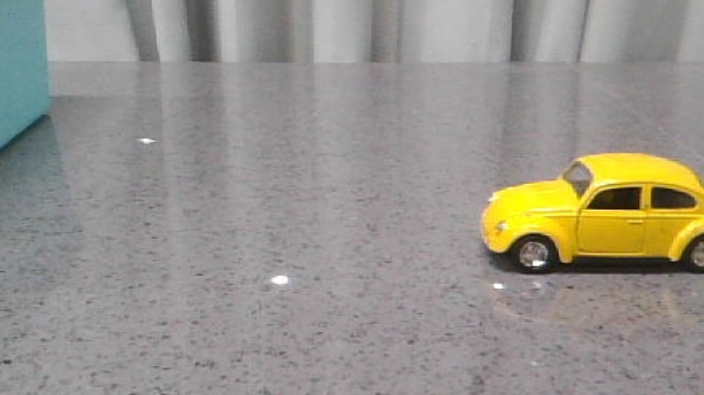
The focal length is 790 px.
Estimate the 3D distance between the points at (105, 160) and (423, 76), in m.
0.323
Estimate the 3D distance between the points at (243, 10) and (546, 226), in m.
0.526
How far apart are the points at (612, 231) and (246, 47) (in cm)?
53.5
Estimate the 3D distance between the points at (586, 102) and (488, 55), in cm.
10.7
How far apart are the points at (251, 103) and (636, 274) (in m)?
0.536
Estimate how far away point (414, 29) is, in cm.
78.0
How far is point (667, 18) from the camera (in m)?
0.787
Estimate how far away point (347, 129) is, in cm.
77.6
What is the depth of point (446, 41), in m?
0.753
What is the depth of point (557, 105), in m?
0.764
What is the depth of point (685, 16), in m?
0.800
